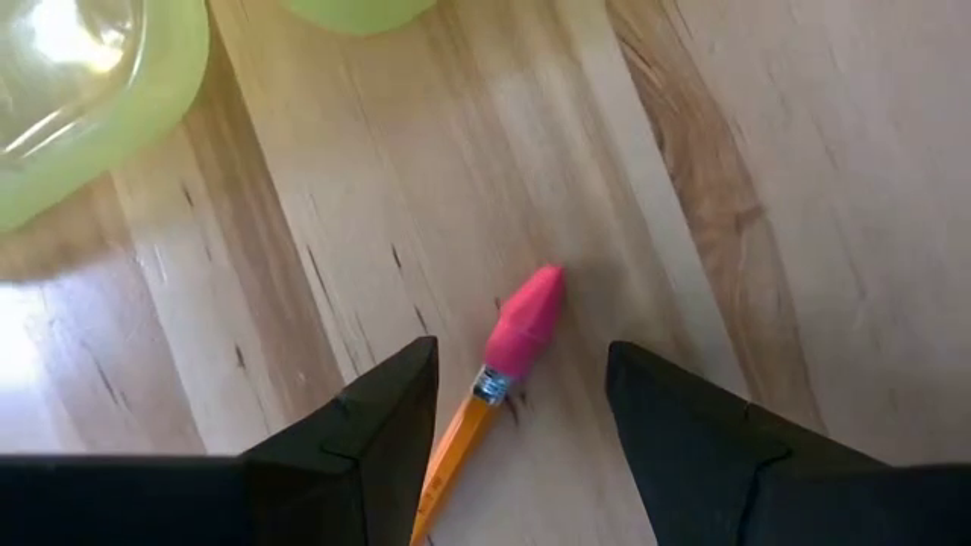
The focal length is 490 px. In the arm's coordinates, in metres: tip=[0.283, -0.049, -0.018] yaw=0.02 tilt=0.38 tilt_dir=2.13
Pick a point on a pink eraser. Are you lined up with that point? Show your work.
Pink eraser: pixel (524, 322)
Spot straight below the gripper: (534, 363)
Gap right in the picture ≈ -0.001 m
Gap up in the picture ≈ 0.010 m
Picture right, in the arm's axes = (cos(yaw), sin(yaw)) = (cos(0.02), sin(0.02)) = (1.000, 0.020)
Picture up, in the arm's axes = (-sin(yaw), cos(yaw)) = (-0.020, 1.000)
Move = gap right × picture right + gap up × picture up = -0.001 × (1.000, 0.020) + 0.010 × (-0.020, 1.000) = (-0.001, 0.010) m
Target = tip + move = (0.283, -0.049) + (-0.001, 0.010) = (0.282, -0.039) m
Length of the move = √((-0.001)² + 0.010²) = 0.010 m
Lined up (within 0.02 m)? 0.010 < 0.02, so yes
